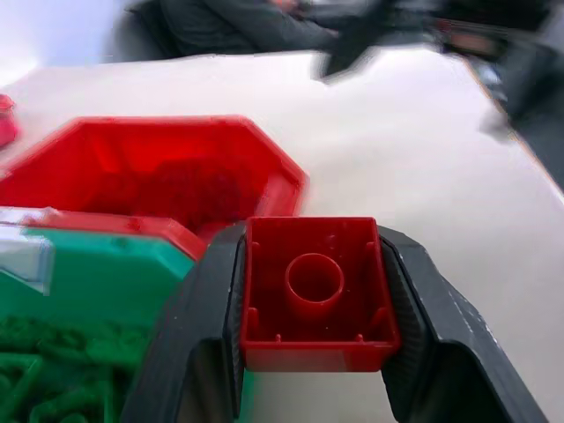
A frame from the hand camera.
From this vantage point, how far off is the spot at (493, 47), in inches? Roughly 7.2 in from the viewpoint.
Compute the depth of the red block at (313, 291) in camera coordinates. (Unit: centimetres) Roughly 9.0 cm.
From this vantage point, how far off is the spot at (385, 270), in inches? It's roughly 3.0 in from the lens.
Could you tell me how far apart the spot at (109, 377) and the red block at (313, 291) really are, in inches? Looks like 5.0 in.
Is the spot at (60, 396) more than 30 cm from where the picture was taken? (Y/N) N
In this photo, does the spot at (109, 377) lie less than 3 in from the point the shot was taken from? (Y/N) N
